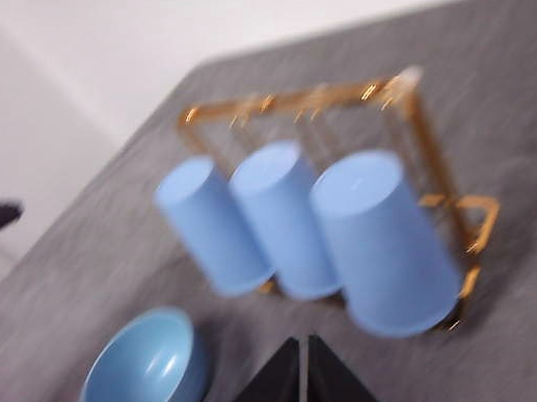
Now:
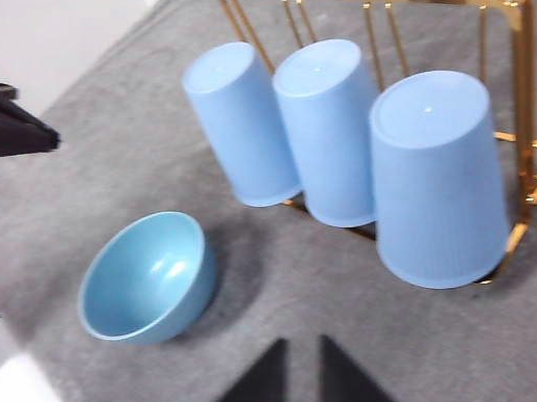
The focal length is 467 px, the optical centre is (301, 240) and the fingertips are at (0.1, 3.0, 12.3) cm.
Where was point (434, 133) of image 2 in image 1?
[365, 199]
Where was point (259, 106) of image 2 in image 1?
[223, 207]
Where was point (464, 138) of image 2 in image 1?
[389, 198]
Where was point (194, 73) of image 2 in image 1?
[165, 189]
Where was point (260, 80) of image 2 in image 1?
[219, 186]
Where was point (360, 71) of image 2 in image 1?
[301, 164]
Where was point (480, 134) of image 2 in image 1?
[401, 194]
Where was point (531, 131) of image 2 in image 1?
[448, 189]
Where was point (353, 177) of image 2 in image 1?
[315, 250]
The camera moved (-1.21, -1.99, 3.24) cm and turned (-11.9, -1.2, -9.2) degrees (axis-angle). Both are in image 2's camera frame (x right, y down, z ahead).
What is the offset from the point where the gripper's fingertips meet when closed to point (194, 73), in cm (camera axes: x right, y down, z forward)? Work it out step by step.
Match in image 1: (165, 189)
Lens distortion: small
Without the rotation = (165, 189) rotated by (11.9, 1.2, 9.2) degrees = (187, 66)
Parallax in x = 187 - 194 = -7 px, too small to triangulate
Estimated depth ≈ 33.4 cm
Right of the camera = (x - centre x) × depth / focal length = (194 - 301) × 33.4 / 467 = -7.7 cm
Down from the camera = (y - centre y) × depth / focal length = (73 - 240) × 33.4 / 467 = -11.9 cm
From the fingertips = (right, down, depth) - fingertips = (-7.7, -11.9, 33.4) - (0.1, 3.0, 12.3) = (-7.8, -14.9, 21.1) cm
If I closed now, would that point be between the fingertips? no
